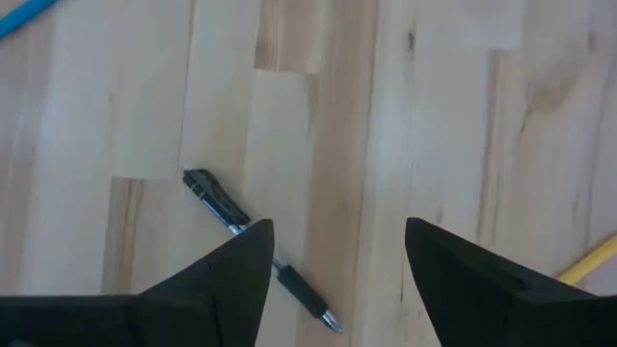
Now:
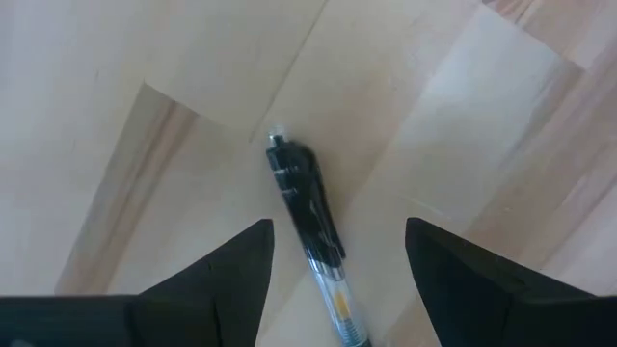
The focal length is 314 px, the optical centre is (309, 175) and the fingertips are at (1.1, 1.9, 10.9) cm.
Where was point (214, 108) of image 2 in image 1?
[151, 173]
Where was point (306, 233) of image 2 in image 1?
[222, 213]
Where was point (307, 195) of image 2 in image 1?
[213, 193]
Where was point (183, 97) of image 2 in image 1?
[134, 174]
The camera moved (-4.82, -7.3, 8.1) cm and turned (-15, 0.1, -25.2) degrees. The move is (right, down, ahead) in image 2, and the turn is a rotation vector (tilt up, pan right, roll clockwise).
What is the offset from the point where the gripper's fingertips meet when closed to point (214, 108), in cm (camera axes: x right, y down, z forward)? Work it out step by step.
In image 1: (151, 173)
Lens distortion: small
Without the rotation = (151, 173) rotated by (15, -0.1, 25.2) degrees = (175, 18)
Parallax in y = 18 − 108 = -90 px
Pixels from centre = 18 − 175 = -157 px
Depth = (focal length × move down − pixels from centre × move ahead) / parallax = (314 × (-7.3) − (-157) × 8.1) / (-90) = (-2292.2 − (-1271.7)) / (-90) = -1020.5 / (-90) = 11.3 cm
Right of the camera = (x − centre x) × depth / focal length = (214 − 309) × 11.3 / 314 = -3.4 cm
Down from the camera = (y − centre y) × depth / focal length = (108 − 175) × 11.3 / 314 = -2.4 cm
Offset = (right, down, depth) − fingertips = (-3.4, -2.4, 11.3) − (1.1, 1.9, 10.9) = (-4.5, -4.3, 0.4) cm
Between the fingers? no
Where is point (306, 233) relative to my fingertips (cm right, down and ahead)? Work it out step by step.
In image 1: (222, 213)
Lens distortion: small
Without the rotation = (222, 213) rotated by (15, -0.1, 25.2) degrees = (230, 91)
Parallax in y = 91 − 233 = -142 px
Pixels from centre = 91 − 175 = -84 px
Depth = (focal length × move down − pixels from centre × move ahead) / parallax = (314 × (-7.3) − (-84) × 8.1) / (-142) = (-2292.2 − (-680.4)) / (-142) = -1611.8 / (-142) = 11.4 cm
Right of the camera = (x − centre x) × depth / focal length = (306 − 309) × 11.4 / 314 = -0.1 cm
Down from the camera = (y − centre y) × depth / focal length = (233 − 175) × 11.4 / 314 = 2.1 cm
Offset = (right, down, depth) − fingertips = (-0.1, 2.1, 11.4) − (1.1, 1.9, 10.9) = (-1.2, 0.2, 0.5) cm
Between the fingers? yes
